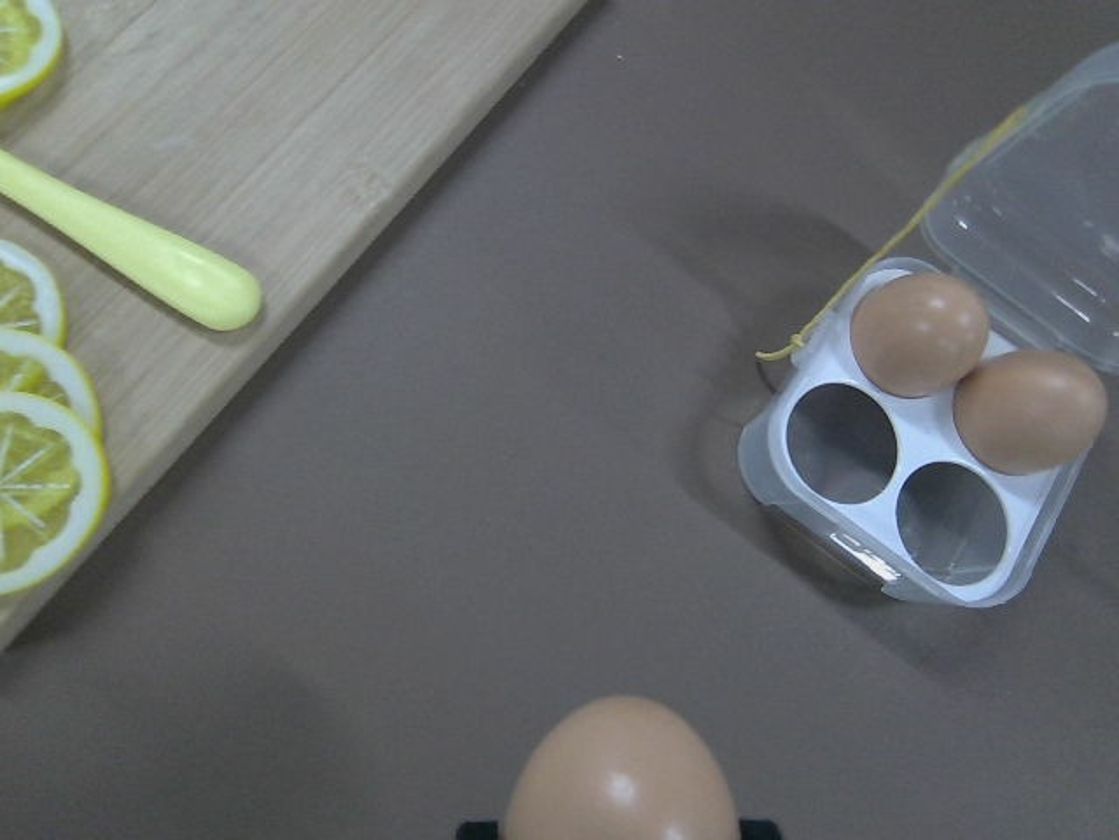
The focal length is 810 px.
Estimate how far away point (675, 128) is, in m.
0.329
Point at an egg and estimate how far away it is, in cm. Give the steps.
Pixel: (623, 770)
Endpoints: (525, 768), (719, 768)
Size in pixels = 719 - 525 = 194 px
Actual size: about 3.4 cm
Depth = focal length * actual size / size in pixels = 810 * 3.4 / 194 = 14.2 cm
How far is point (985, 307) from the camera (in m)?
0.272
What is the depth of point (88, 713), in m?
0.248
